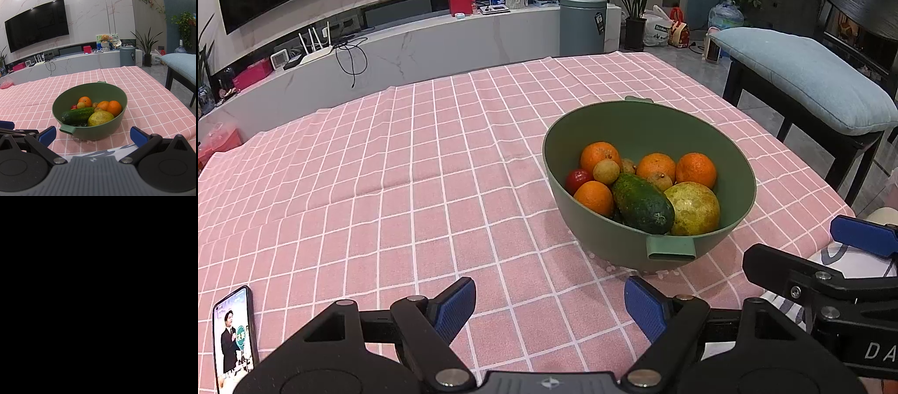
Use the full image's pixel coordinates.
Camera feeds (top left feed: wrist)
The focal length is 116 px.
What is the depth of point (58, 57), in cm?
191.6
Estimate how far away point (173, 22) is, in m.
1.539
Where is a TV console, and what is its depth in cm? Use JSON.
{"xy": [64, 64], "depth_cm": 178.0}
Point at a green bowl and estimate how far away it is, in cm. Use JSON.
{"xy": [105, 88], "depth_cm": 37.1}
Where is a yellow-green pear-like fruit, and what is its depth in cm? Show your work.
Pixel: (99, 118)
Endpoints: (87, 121), (111, 113)
Apparent span = sqrt((111 - 87)**2 + (121 - 113)**2) = 25 px
True span ~ 6.2 cm
Distance from the camera = focal length * true span / apparent span = 116 * 6.2 / 25 = 28.8 cm
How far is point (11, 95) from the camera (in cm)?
60.5
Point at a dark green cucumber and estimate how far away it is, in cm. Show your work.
Pixel: (78, 114)
Endpoints: (60, 119), (91, 114)
Apparent span = sqrt((91 - 60)**2 + (119 - 114)**2) = 31 px
True span ~ 8.0 cm
Distance from the camera = focal length * true span / apparent span = 116 * 8.0 / 31 = 29.9 cm
